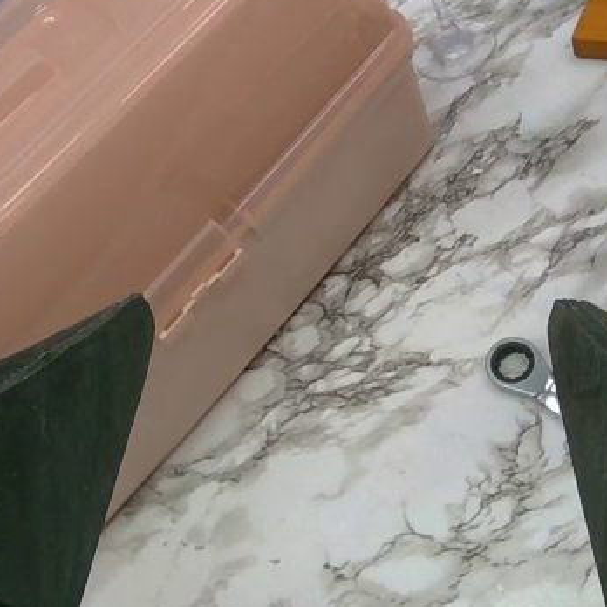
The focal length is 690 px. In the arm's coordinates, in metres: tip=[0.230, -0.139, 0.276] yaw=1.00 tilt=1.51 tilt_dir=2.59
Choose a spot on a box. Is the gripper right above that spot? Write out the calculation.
Box: pixel (178, 121)
Going straight down, the gripper lands at: (548, 553)
Gap right in the picture ≈ -0.134 m
Gap up in the picture ≈ 0.183 m
Picture right, in the arm's axes = (cos(yaw), sin(yaw)) = (cos(1.00), sin(1.00)) = (0.540, 0.841)
Picture up, in the arm's axes = (-sin(yaw), cos(yaw)) = (-0.841, 0.540)
Move = gap right × picture right + gap up × picture up = -0.134 × (0.540, 0.841) + 0.183 × (-0.841, 0.540) = (-0.226, -0.014) m
Goal = tip + move = (0.230, -0.139) + (-0.226, -0.014) = (0.004, -0.153) m
Distance to move = √((-0.226)² + (-0.014)²) = 0.226 m
Lined up (within 0.02 m)? 0.226 ≥ 0.02, so no
